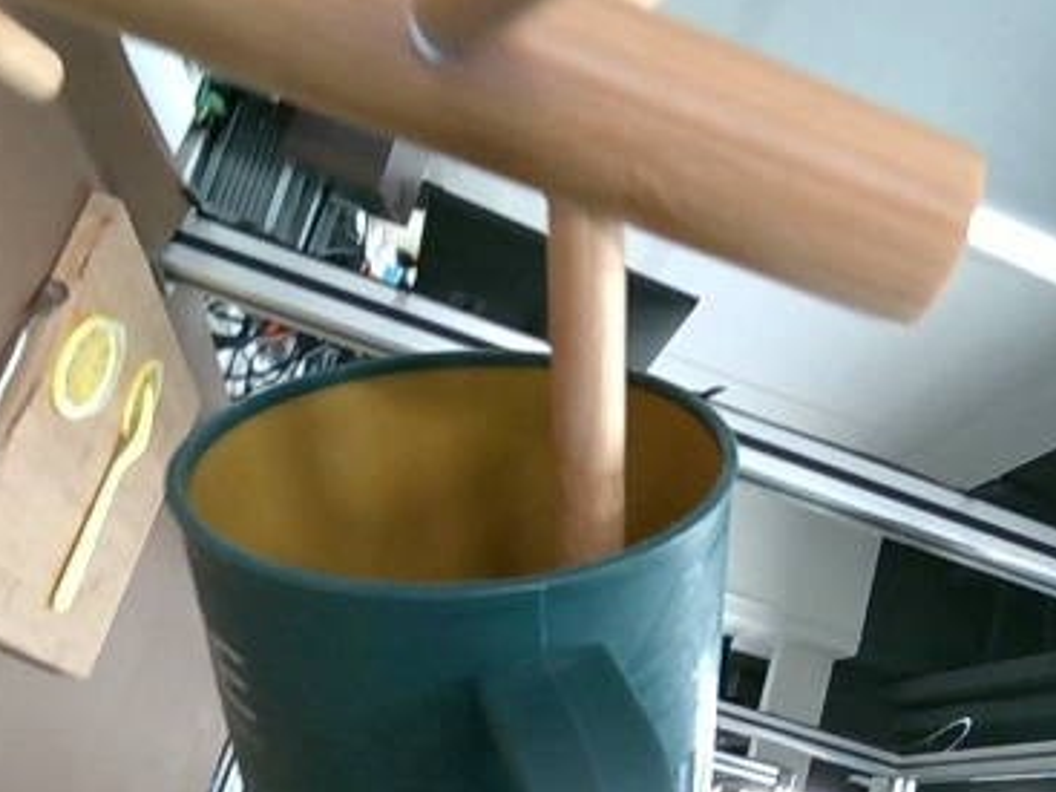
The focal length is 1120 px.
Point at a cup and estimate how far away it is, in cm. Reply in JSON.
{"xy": [470, 721], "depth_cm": 12.9}
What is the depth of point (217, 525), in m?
0.149
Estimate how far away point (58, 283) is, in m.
0.586
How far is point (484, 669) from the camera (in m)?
0.125
